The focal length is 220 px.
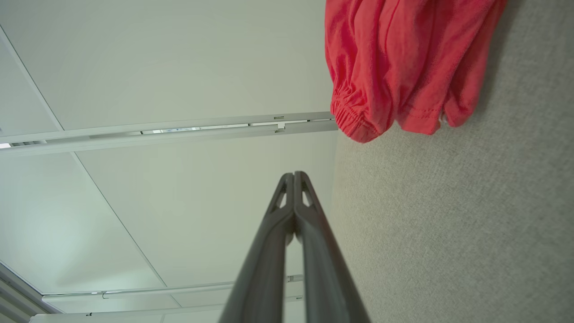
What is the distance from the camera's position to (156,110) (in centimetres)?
74.8

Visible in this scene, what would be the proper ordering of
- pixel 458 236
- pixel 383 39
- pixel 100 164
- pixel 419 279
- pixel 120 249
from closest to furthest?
1. pixel 383 39
2. pixel 458 236
3. pixel 419 279
4. pixel 100 164
5. pixel 120 249

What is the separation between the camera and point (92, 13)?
1.919 ft

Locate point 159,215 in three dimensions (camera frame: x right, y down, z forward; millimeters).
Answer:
(-580, 249, 1001)

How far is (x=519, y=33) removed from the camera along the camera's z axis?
0.11m

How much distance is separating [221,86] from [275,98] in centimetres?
17.9

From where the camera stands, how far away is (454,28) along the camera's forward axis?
4.53 inches

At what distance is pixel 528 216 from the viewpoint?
0.368 feet

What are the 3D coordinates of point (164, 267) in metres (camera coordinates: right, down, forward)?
(-0.695, 0.605, 1.235)

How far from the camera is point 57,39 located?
612 mm

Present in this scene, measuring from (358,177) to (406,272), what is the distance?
14.2cm

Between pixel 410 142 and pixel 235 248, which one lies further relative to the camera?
pixel 235 248

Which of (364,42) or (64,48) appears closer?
(364,42)

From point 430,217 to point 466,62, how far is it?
0.12m

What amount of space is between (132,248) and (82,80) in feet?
2.65

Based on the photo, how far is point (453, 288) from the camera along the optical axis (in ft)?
0.55

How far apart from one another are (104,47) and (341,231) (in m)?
0.83

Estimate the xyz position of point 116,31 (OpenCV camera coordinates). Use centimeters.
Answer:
(-48.9, -37.0, 61.3)

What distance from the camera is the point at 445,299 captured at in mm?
175

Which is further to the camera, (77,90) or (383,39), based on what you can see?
(77,90)

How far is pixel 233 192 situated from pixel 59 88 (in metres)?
0.67

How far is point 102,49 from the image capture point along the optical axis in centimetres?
63.5

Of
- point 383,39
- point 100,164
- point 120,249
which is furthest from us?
point 120,249
